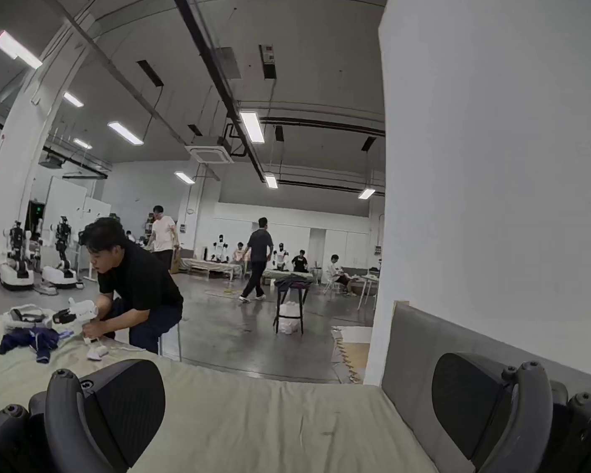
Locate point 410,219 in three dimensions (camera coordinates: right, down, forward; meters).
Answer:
(0.541, -0.082, 1.038)

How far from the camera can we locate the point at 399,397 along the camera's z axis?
26.30 inches

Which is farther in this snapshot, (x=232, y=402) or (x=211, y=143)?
(x=211, y=143)

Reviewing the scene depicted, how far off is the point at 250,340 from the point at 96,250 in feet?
7.085

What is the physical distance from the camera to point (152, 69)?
4.524 meters

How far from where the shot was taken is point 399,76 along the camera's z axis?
3.912ft

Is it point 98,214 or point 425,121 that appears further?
point 98,214

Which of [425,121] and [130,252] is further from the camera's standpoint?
[130,252]

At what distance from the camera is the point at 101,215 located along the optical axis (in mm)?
4703

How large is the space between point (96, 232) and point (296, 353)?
219.9 cm

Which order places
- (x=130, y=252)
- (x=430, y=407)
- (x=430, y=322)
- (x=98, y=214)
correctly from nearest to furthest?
(x=430, y=407)
(x=430, y=322)
(x=130, y=252)
(x=98, y=214)

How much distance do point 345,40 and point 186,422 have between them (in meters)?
5.856

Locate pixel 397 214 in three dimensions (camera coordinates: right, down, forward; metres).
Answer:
(0.549, -0.122, 1.205)

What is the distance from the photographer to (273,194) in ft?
27.555

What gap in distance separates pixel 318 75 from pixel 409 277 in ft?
18.875

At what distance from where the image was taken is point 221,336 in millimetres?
2639

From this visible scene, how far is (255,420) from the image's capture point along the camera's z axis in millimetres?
584

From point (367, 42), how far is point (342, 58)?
2.423 ft

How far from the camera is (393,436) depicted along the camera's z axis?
0.511m

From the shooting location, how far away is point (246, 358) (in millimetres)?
2111

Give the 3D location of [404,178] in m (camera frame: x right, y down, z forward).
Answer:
(0.569, -0.308, 1.144)

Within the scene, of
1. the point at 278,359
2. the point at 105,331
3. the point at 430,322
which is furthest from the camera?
the point at 278,359

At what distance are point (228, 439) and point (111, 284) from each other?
110.3cm
